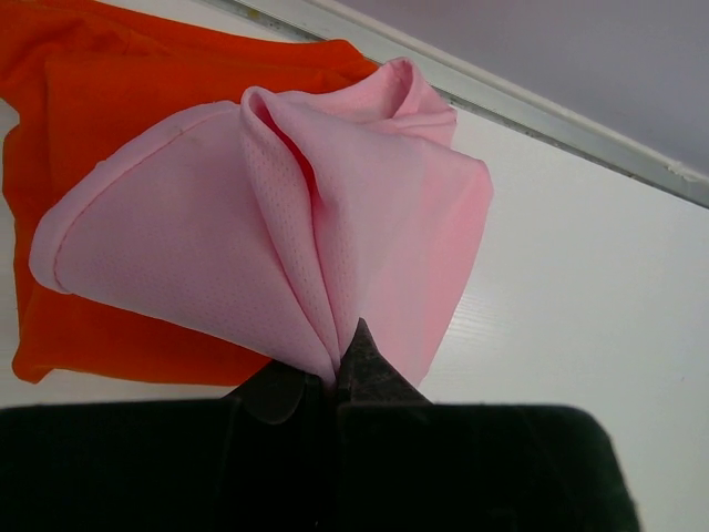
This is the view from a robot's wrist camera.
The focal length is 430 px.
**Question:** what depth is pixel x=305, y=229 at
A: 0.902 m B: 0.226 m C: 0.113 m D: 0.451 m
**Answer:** C

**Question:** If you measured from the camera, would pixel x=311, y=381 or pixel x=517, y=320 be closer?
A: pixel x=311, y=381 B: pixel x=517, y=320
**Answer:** A

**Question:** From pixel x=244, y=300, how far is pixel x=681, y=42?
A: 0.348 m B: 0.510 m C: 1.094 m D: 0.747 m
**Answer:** A

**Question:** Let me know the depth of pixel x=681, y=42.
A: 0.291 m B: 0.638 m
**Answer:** A

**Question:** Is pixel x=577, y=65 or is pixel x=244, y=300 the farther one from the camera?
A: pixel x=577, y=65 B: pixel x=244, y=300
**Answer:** A

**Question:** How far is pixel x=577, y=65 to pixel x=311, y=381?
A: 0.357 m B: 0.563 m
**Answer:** A

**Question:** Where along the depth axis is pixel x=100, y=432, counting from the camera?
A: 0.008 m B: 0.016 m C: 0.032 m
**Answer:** C

